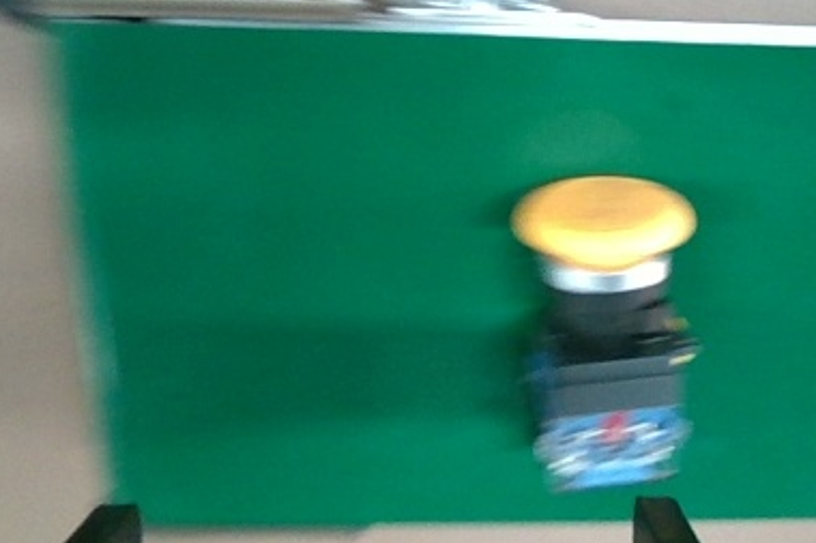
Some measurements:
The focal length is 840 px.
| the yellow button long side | 4.8 cm |
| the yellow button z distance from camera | 20.6 cm |
